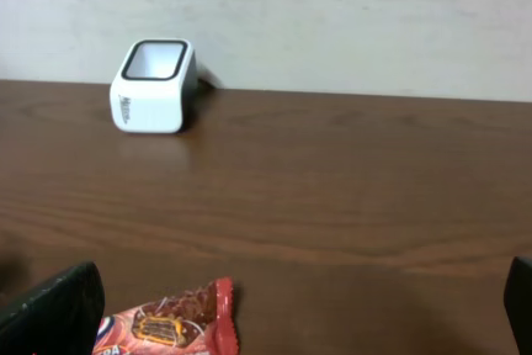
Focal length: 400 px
> From the camera's view, which side of the gripper, right or left, is the same side the boxy white scanner is on?
Left
> Suppose the red TOP snack pack and the boxy white scanner were aligned directly in front of the lens, one behind the other. Which would hide the other, the red TOP snack pack or the boxy white scanner?
The red TOP snack pack
